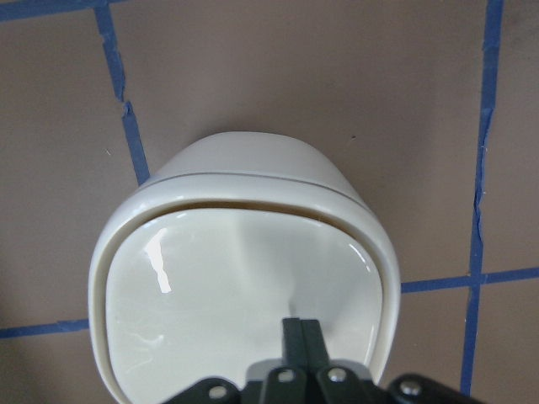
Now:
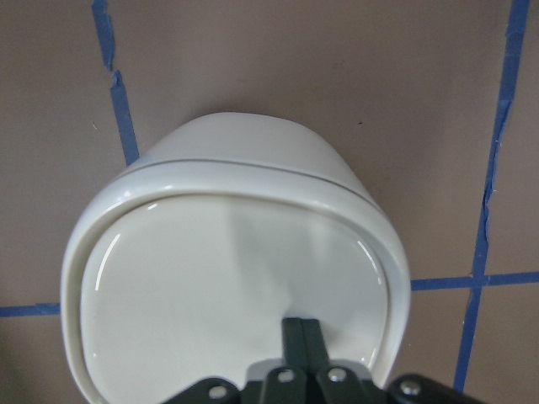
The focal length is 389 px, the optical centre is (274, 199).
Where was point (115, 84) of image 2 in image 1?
[126, 113]
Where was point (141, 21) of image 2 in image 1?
[147, 55]
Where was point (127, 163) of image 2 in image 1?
[139, 183]
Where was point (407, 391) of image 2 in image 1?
on the gripper
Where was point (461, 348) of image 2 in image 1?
[465, 346]
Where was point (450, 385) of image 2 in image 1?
[455, 385]
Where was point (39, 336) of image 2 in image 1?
[60, 352]
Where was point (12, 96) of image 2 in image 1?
[32, 128]
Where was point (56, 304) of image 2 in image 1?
[77, 321]
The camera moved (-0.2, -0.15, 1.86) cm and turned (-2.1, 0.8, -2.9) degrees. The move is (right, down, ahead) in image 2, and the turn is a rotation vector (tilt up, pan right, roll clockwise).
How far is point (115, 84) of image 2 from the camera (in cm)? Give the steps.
In image 1: (126, 113)
Lens distortion: small
Corrected for the turn = (126, 113) rotated by (2.1, -0.8, 2.9) degrees = (123, 90)
Disparity in x = 123 - 115 = 8 px, too small to triangulate
Depth: about 24.0 cm
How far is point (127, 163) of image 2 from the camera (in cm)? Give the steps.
In image 1: (139, 183)
Lens distortion: small
Corrected for the turn = (139, 183) rotated by (2.1, -0.8, 2.9) degrees = (134, 162)
Disparity in x = 134 - 127 = 7 px, too small to triangulate
Depth: about 26.1 cm
